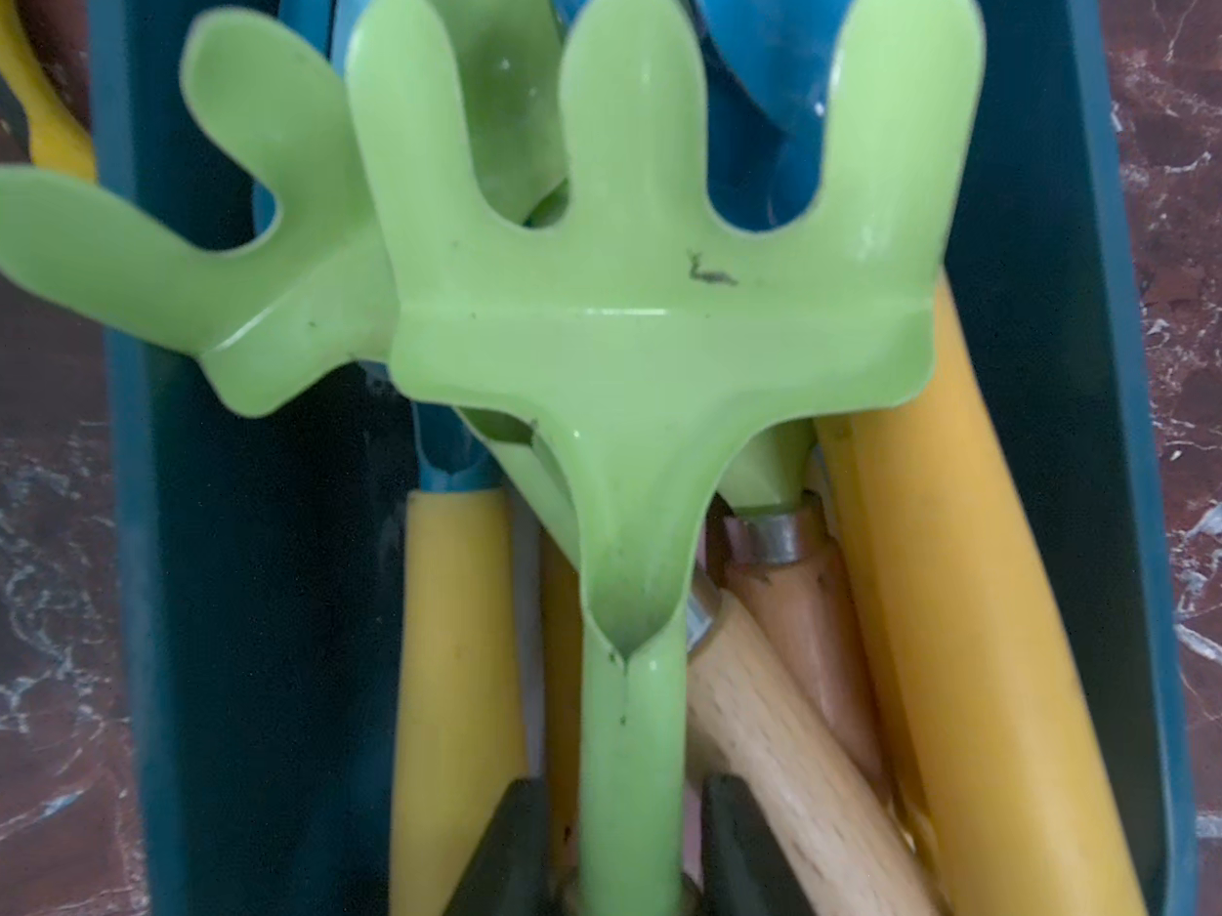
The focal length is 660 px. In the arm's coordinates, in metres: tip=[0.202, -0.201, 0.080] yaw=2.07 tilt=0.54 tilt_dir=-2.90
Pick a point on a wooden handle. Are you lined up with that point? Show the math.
Wooden handle: at (757, 734)
Spot straight below the gripper: (623, 804)
Offset right in the picture ≈ 0.019 m
Offset up in the picture ≈ 0.009 m
Picture right, in the arm's axes = (cos(yaw), sin(yaw)) = (cos(2.07), sin(2.07)) = (-0.479, 0.878)
Picture up, in the arm's axes = (-sin(yaw), cos(yaw)) = (-0.878, -0.479)
Move = offset right · picture right + offset up · picture up = 0.019 · (-0.479, 0.878) + 0.009 · (-0.878, -0.479) = (-0.017, 0.012) m
Target = tip + move = (0.202, -0.201) + (-0.017, 0.012) = (0.185, -0.189) m
Distance to move = √((-0.017)² + 0.012²) = 0.021 m
Lined up (within 0.02 m)? 0.021 ≥ 0.02, so no
